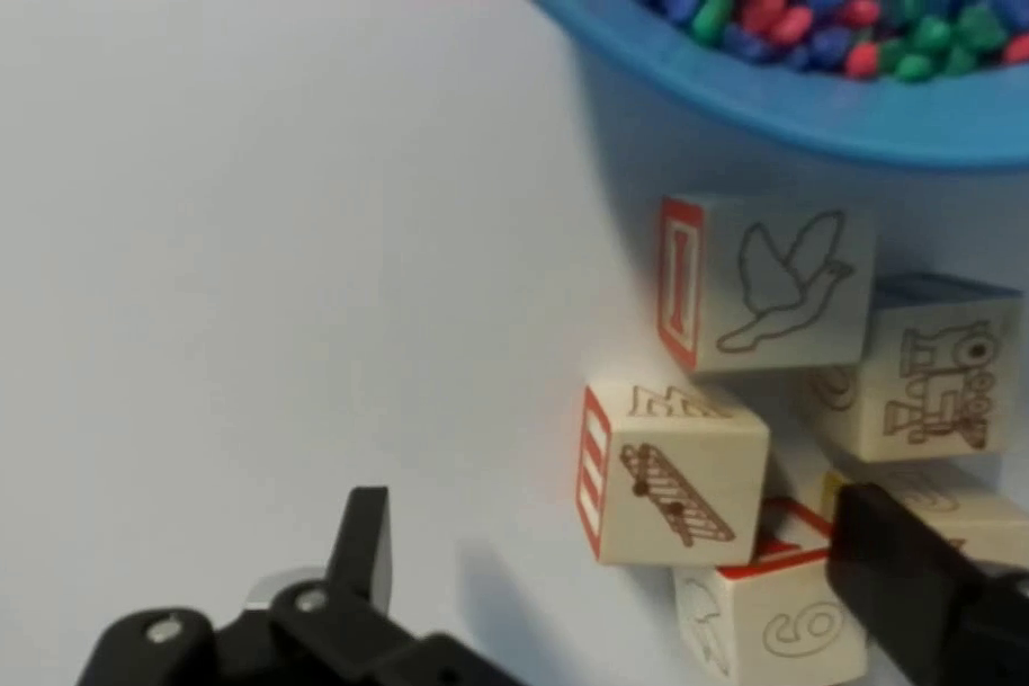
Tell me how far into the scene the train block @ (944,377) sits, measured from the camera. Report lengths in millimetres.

151

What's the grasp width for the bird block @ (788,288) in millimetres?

38

